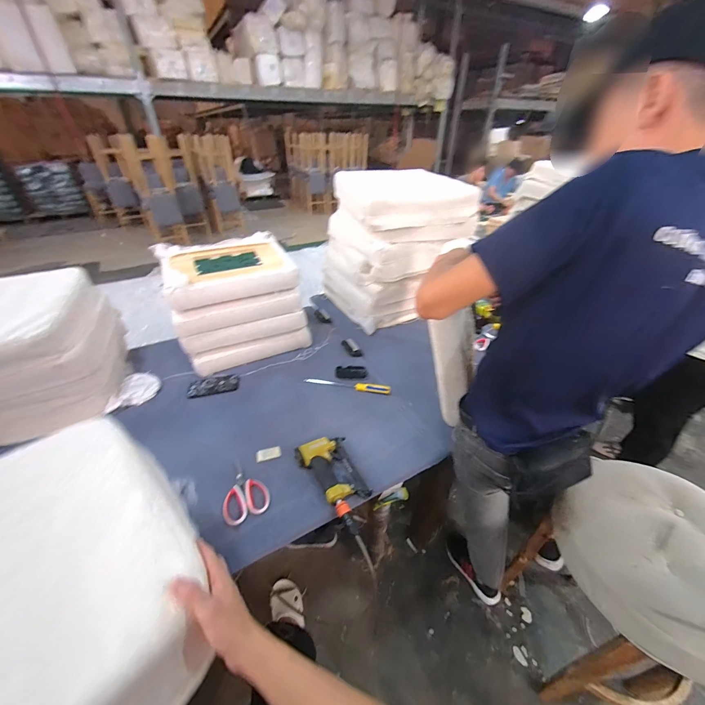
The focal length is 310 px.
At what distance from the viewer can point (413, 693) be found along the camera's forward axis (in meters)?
1.035

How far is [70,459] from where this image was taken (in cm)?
51.8

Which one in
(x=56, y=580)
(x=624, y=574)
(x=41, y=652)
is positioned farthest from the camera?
(x=624, y=574)

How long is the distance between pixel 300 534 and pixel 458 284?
24.59 inches

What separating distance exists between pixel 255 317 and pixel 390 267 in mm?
551

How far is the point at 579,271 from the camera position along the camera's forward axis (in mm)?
437

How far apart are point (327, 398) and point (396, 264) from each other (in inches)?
23.34

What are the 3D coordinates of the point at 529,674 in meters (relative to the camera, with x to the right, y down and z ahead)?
(0.618, 1.122, 1.064)

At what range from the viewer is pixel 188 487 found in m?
0.601

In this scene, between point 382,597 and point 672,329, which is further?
point 382,597

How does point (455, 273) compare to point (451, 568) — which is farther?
point (451, 568)

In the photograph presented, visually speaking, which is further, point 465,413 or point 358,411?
point 358,411

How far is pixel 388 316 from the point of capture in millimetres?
1369

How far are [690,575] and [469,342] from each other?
2.174 ft

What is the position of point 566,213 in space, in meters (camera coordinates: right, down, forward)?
(0.275, -0.179, 0.392)

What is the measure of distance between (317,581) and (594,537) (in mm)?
1050

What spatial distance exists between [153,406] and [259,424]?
37.6cm

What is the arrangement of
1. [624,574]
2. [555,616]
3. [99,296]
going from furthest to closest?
[555,616]
[99,296]
[624,574]

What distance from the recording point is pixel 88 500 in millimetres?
484

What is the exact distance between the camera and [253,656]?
370mm

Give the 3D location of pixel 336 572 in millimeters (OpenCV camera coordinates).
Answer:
(-67, 937, 1299)

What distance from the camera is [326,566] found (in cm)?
131.8

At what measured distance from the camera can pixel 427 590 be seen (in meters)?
1.246
